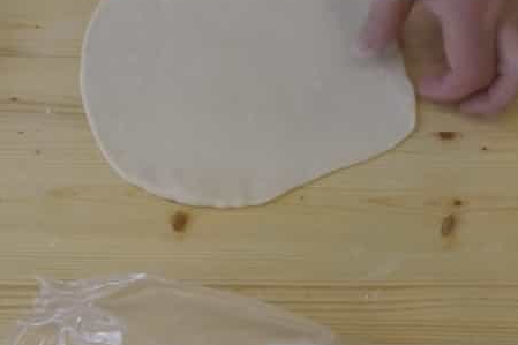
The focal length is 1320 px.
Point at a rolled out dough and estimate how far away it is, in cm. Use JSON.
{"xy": [240, 72], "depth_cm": 87.4}
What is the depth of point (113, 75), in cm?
87.5
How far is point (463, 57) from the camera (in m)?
0.826
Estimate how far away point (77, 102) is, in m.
0.875
